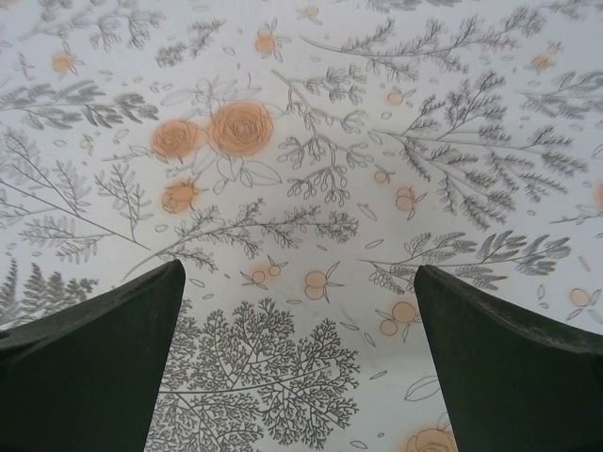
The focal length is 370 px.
The range from the camera to the point at [29, 21] is twenty-six centimetres.
The depth of the point at [452, 335] is eleven centimetres.
The point at [467, 399] lies at roughly ten centimetres from the camera.
Of the point at [442, 253] and the point at [172, 49], the one farther from the camera is the point at [172, 49].
